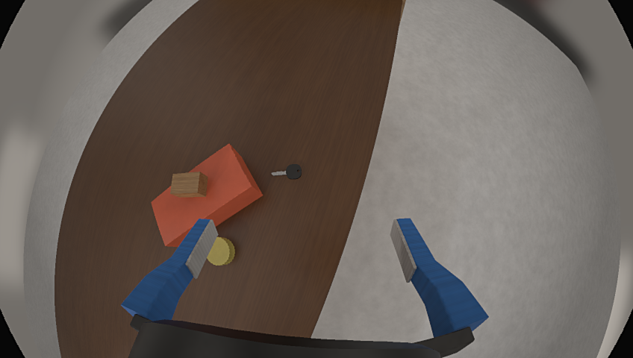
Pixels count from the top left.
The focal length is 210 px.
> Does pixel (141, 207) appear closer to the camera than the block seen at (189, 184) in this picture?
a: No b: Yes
a
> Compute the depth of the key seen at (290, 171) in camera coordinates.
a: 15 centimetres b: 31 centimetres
b
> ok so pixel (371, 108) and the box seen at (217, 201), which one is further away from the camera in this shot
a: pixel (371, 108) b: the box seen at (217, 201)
a
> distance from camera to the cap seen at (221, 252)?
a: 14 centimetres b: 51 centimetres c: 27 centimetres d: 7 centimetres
c
